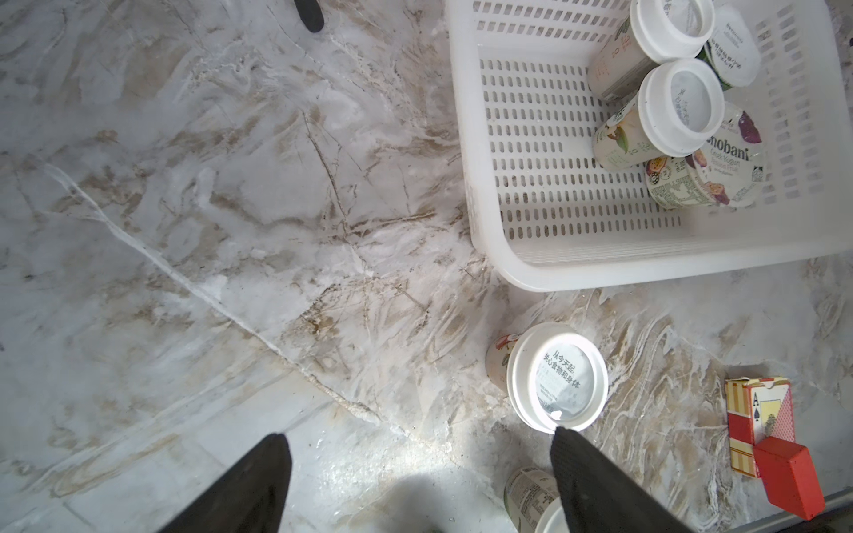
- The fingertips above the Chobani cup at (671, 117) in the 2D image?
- no
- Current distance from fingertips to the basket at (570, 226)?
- 26.9 centimetres
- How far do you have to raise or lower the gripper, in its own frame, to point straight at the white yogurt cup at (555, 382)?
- down: 6.8 centimetres
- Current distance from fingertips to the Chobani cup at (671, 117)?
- 28.4 centimetres
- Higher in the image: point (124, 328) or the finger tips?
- point (124, 328)
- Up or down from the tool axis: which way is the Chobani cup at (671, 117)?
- up
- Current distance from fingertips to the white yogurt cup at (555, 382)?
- 14.6 centimetres
